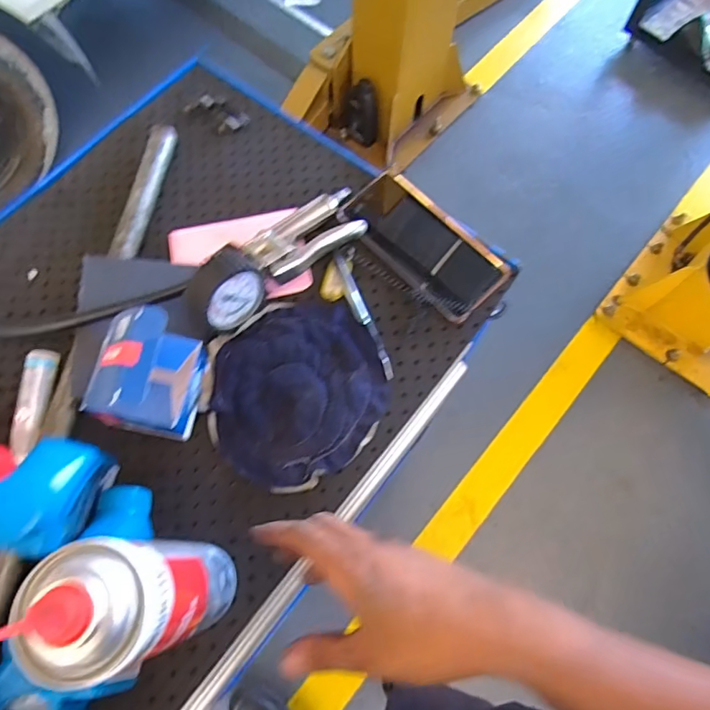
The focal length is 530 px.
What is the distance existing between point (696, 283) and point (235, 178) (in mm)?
1319

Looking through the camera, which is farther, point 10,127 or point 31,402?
point 10,127

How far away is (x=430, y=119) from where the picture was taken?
167.8 cm

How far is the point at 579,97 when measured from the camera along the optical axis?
181.8 cm

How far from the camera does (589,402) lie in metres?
1.615

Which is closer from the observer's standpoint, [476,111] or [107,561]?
[107,561]

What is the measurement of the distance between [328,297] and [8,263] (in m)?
0.323

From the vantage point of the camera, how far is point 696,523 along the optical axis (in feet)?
4.938

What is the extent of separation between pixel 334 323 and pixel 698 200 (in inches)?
65.13

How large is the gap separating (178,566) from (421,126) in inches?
63.80

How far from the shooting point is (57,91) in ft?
4.737

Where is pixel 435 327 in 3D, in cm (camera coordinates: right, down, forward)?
(7.8, -2.7, 50.5)

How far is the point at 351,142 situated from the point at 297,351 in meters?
1.360

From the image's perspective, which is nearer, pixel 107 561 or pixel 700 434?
pixel 107 561

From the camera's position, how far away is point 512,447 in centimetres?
140.4

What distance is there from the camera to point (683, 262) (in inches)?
59.89

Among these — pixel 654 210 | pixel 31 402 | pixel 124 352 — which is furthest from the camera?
pixel 654 210

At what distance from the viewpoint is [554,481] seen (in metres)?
1.358

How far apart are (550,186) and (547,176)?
35 millimetres

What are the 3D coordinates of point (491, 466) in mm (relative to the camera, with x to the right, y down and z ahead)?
(361, 295, 1388)

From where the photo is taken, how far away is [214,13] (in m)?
1.911

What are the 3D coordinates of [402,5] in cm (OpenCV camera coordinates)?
(11.5, -84.3, 126.6)

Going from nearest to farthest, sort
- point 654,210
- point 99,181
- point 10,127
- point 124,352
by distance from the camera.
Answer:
point 124,352, point 99,181, point 10,127, point 654,210
